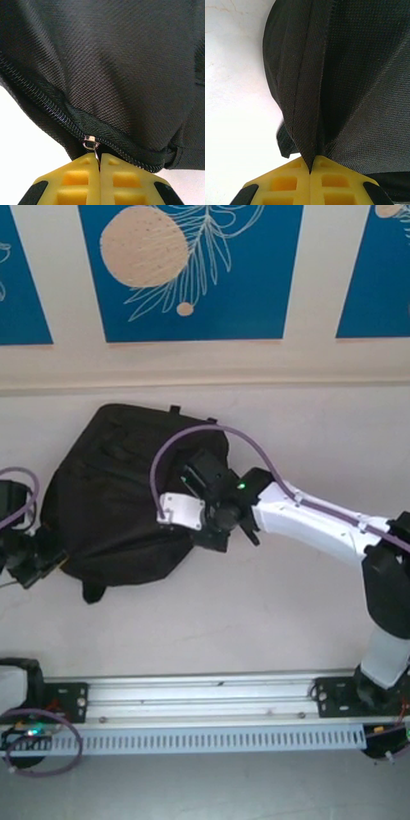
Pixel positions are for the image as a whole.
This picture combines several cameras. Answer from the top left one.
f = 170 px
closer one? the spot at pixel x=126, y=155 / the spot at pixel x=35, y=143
It looks like the spot at pixel x=126, y=155 is nearer.
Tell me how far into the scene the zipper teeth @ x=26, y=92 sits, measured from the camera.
Somewhere near 0.080 m.
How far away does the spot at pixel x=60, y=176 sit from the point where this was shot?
About 0.067 m from the camera.
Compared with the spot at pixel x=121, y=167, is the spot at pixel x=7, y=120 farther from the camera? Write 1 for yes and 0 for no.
1
